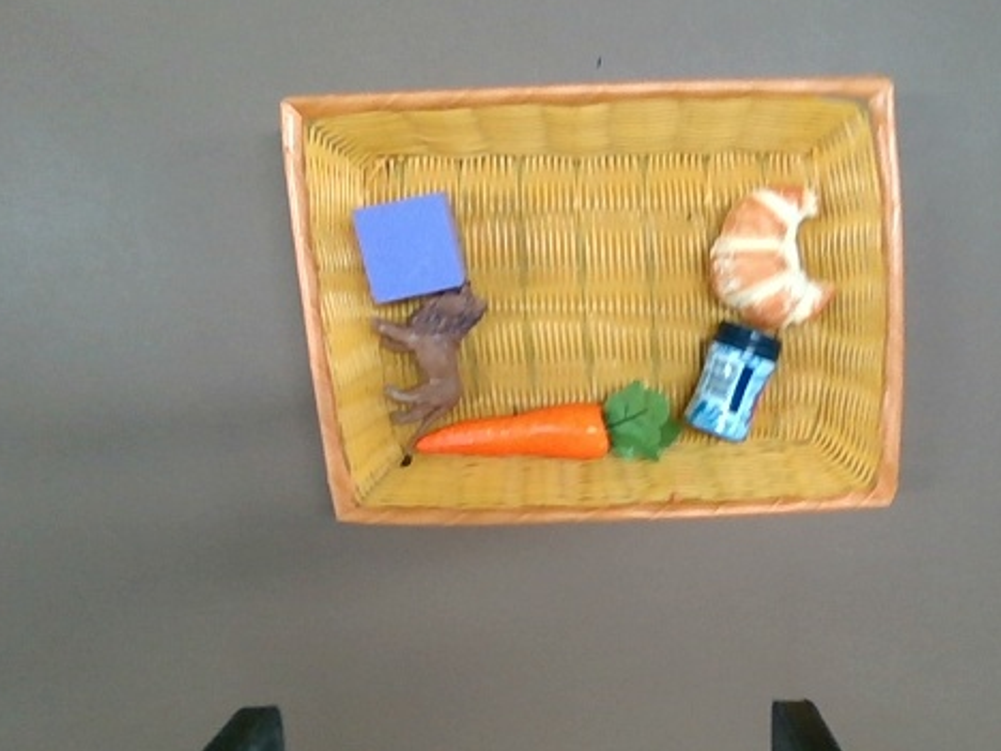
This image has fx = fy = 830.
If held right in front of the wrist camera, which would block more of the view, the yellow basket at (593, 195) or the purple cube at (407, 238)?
the yellow basket
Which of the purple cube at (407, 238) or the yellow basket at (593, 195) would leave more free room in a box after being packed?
the purple cube
